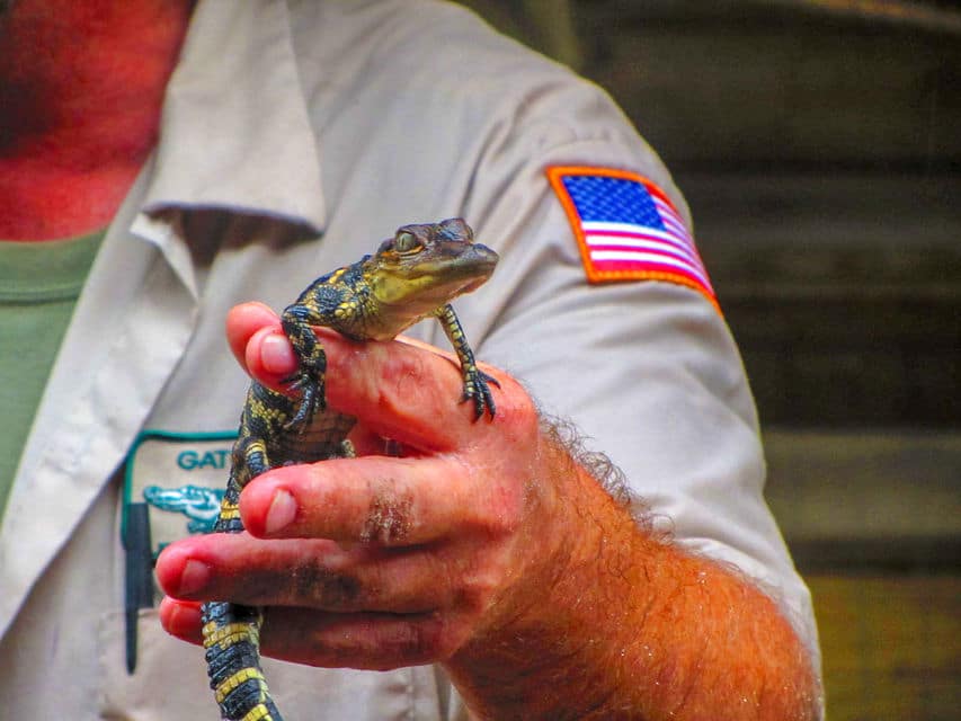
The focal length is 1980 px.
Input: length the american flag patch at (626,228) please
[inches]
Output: 3.3 inches
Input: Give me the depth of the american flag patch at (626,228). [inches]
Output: 31.4 inches
